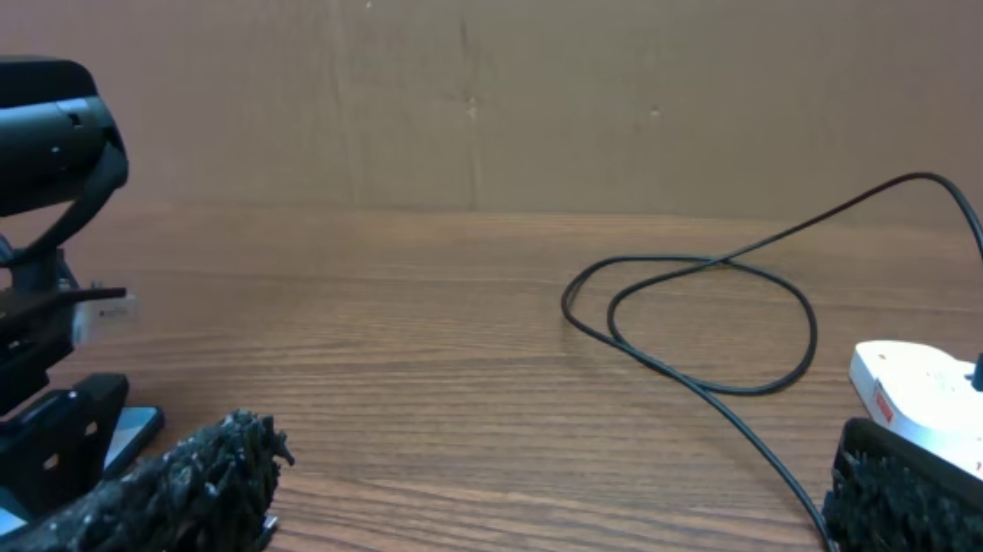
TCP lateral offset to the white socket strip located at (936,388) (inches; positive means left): -7.6
